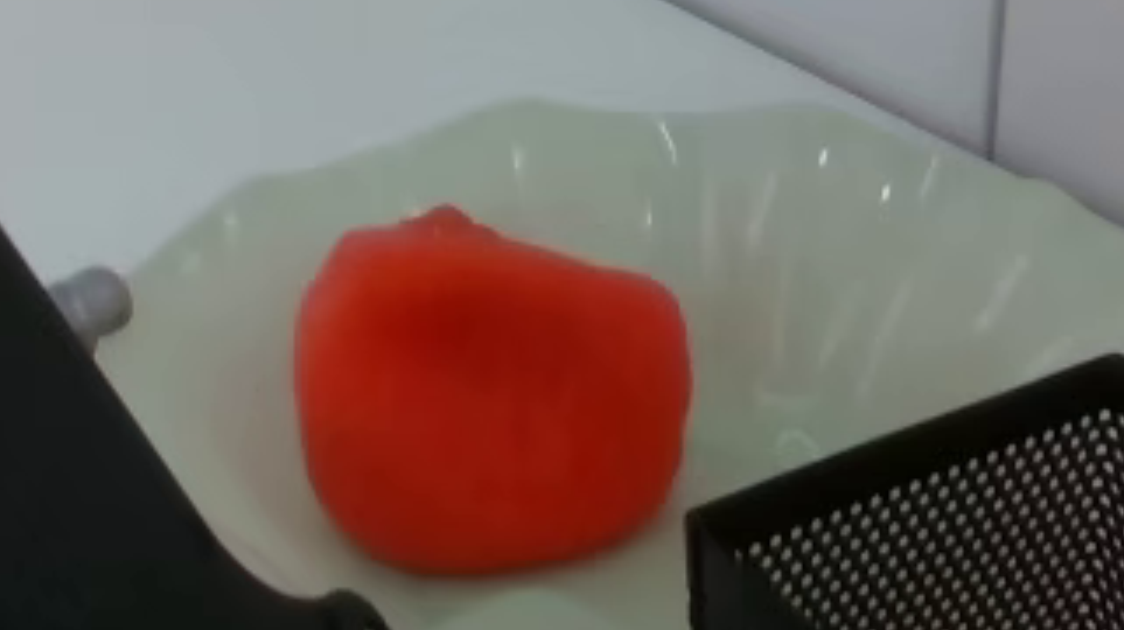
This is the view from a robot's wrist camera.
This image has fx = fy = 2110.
The horizontal direction the red-orange orange at (484, 393) must move in the image to reach the pale green fruit plate at (887, 253) is right.
Along the image's vertical axis, the red-orange orange at (484, 393) is displaced from the pale green fruit plate at (887, 253) in this direction: down.
